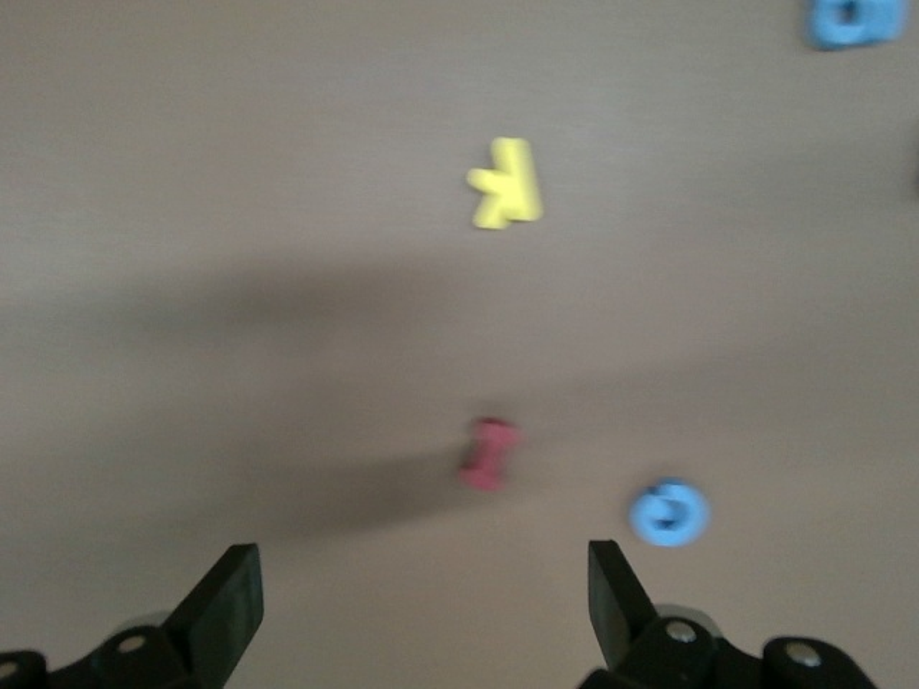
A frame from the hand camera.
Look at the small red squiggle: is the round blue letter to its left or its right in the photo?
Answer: right
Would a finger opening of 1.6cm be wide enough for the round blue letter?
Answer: no
